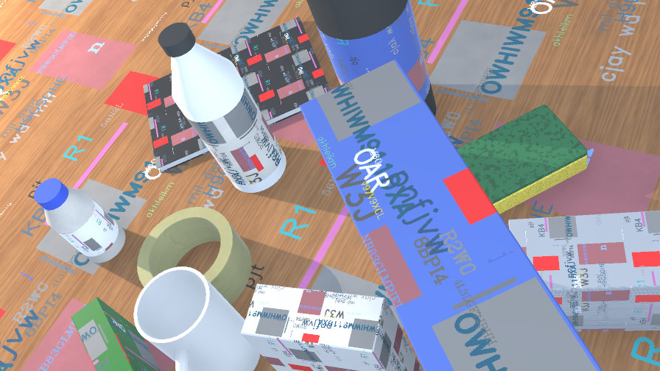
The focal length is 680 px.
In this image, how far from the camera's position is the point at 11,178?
0.866 metres

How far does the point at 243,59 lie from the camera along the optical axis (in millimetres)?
851

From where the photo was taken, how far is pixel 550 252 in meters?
0.513

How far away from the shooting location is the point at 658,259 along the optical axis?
48.6cm

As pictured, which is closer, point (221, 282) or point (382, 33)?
point (382, 33)

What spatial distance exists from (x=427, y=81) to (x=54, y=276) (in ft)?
1.495

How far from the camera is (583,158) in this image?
2.028 ft

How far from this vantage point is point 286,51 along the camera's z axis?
2.744ft

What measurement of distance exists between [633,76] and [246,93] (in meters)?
0.385

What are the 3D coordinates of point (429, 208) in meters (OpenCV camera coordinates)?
(0.045, 0.010, 0.303)

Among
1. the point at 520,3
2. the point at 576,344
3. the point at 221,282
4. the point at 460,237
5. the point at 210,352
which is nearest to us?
the point at 576,344

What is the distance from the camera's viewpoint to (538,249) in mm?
516

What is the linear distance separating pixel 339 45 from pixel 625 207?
29.2 centimetres

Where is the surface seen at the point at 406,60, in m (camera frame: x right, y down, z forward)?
(0.071, -0.116, 0.633)

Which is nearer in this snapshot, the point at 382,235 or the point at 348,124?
the point at 382,235

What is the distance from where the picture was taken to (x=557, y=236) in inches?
20.40

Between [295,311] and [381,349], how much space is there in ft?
0.197
